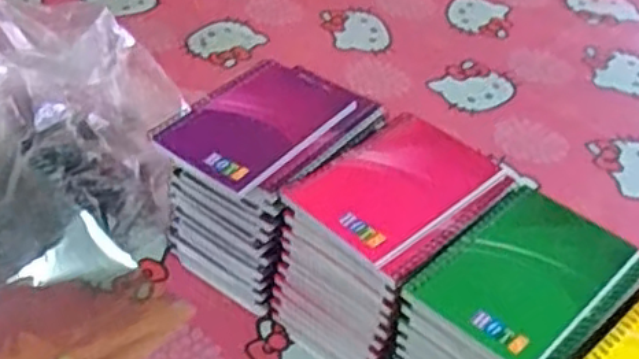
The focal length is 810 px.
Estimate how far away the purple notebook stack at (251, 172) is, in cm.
60.7
